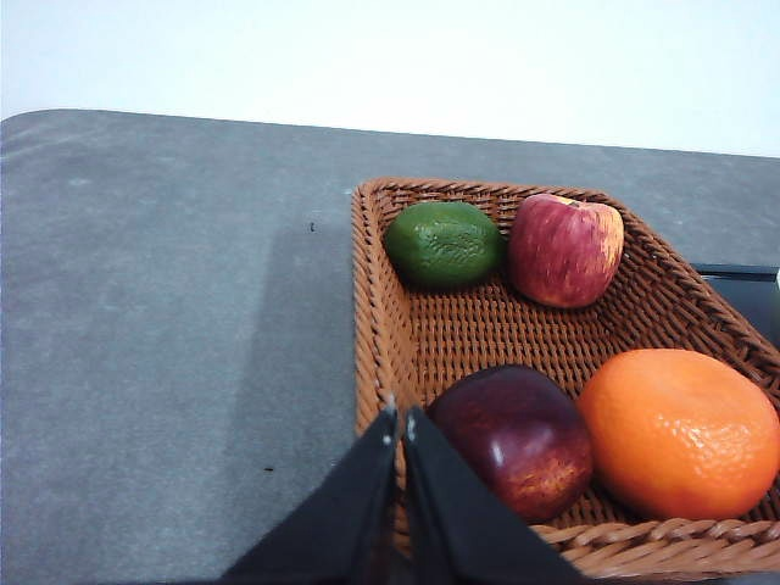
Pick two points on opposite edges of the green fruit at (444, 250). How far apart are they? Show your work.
Physical size ≈ 5.7 cm
Edge pixels: (444, 202), (444, 289)
Size in the image = 289 − 202 = 87 px
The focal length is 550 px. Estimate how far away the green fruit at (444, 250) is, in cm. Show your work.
Distance = focal length × physical size / size in the image = 550 × 5.7 / 87 = 36.0 cm
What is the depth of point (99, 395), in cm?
27.6
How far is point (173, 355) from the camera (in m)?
0.307
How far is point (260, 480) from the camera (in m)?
0.245
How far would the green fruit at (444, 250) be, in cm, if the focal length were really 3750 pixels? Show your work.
Distance = focal length × physical size / size in the image = 3750 × 5.7 / 87 = 245.7 cm
